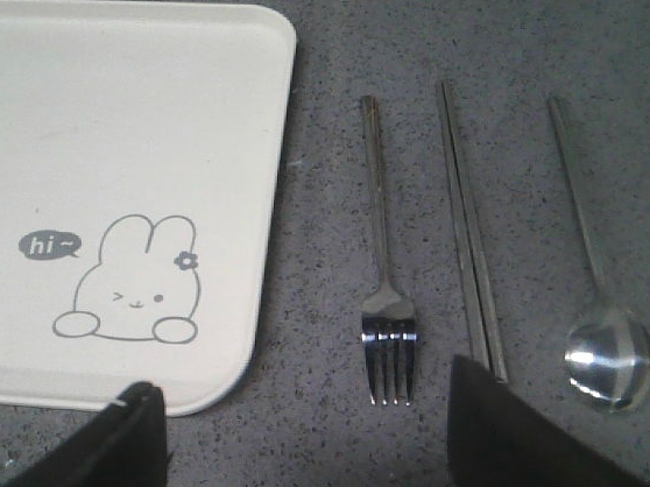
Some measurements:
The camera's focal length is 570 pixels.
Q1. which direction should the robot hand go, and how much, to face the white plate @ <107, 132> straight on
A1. In the plane at right angles to the fingers, the tool must move to align with the white plate by 116 mm to the left and 24 mm up.

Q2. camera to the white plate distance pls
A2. In this image, the depth of the white plate is roughly 334 mm.

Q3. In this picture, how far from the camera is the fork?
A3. From where the picture was taken, the fork is about 258 mm away.

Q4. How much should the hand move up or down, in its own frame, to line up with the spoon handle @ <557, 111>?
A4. The up/down offset of the spoon handle @ <557, 111> from the tool axis, in the gripper's frame, is 36 mm up.

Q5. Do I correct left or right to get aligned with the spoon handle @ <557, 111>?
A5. Aligning the TCP with the spoon handle @ <557, 111> requires a shift to the right.

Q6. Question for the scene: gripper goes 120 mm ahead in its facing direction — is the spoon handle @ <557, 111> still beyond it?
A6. yes

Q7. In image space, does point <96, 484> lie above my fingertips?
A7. No.

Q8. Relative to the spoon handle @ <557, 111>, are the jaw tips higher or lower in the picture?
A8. In the picture, the jaw tips appear lower than the spoon handle @ <557, 111>.

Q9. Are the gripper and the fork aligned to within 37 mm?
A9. no

